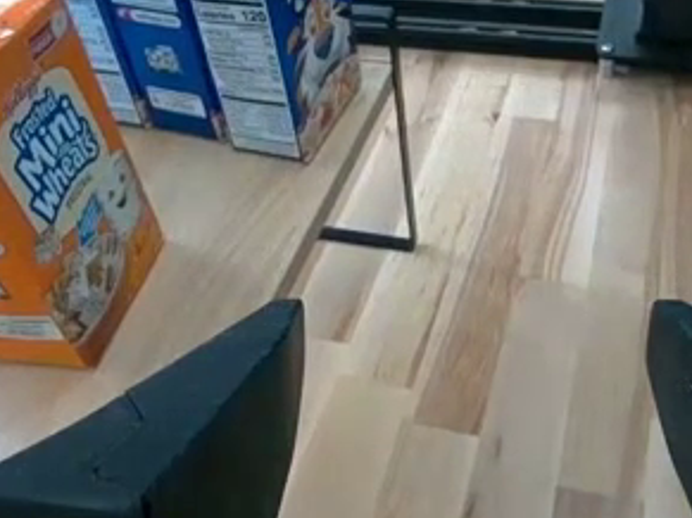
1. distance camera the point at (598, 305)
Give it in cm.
47.1 centimeters.
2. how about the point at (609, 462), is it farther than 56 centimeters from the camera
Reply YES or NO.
NO.
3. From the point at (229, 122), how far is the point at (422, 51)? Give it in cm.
37.8 centimeters.
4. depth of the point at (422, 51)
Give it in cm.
70.2 centimeters.
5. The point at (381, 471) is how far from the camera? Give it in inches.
16.4 inches.
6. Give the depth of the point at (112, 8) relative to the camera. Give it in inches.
13.8 inches.
